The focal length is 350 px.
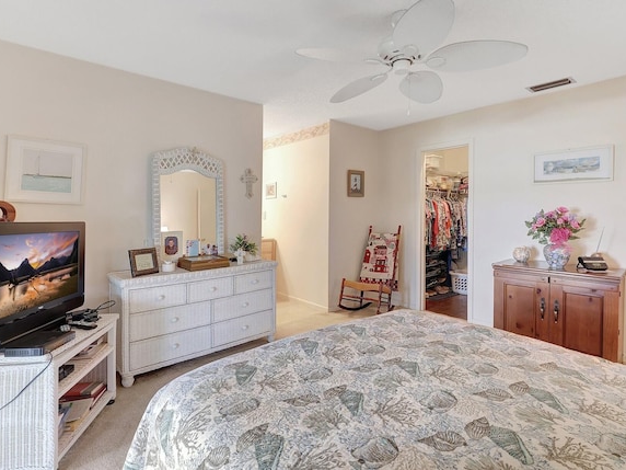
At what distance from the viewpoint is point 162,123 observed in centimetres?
302

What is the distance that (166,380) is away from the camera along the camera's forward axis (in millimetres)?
2622

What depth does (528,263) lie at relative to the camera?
3228mm

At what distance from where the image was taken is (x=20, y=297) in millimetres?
1833

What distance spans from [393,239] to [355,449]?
148 inches

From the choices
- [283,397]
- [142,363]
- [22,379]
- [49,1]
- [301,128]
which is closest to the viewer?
[283,397]

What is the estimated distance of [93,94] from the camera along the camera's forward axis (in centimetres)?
268

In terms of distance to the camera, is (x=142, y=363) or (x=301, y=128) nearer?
(x=142, y=363)

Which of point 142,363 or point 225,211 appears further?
point 225,211

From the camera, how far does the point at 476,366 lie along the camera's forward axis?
1.39 m

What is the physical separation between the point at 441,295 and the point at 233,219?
3.47 metres

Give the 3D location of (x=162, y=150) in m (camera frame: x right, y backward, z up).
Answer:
(-1.30, -3.02, 0.73)

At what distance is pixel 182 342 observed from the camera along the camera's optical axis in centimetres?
275

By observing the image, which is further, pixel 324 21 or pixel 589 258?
pixel 589 258

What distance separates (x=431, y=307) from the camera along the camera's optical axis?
15.5 ft

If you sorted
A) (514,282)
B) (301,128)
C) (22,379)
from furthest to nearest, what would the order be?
(301,128) → (514,282) → (22,379)

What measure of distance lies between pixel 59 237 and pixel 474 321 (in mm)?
3906

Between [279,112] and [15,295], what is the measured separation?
2931 millimetres

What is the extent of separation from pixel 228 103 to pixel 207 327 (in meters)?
2.12

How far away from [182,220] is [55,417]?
1771 mm

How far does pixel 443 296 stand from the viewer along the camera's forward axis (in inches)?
208

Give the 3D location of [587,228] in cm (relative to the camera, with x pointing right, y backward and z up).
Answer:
(248, -312, 6)

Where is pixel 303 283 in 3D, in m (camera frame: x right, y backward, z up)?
(-0.13, -4.79, -0.66)
